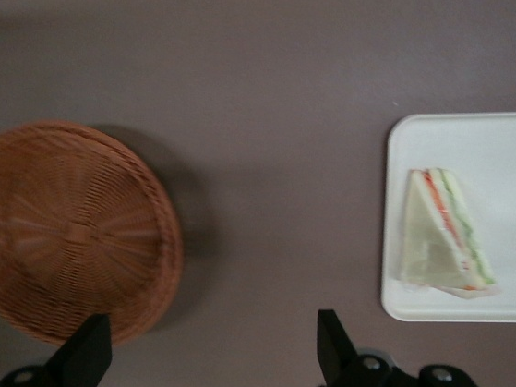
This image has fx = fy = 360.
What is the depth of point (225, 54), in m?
0.427
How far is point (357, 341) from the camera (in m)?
0.484
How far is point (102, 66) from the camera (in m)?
0.441
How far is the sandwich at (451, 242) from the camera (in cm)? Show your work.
Real span ≈ 14.5 cm
Endpoints: (448, 292), (455, 179)
Apparent span = sqrt((455 - 448)^2 + (292 - 179)^2) = 113 px
Depth = focal length * real span / apparent span = 360 * 14.5 / 113 = 46.2 cm
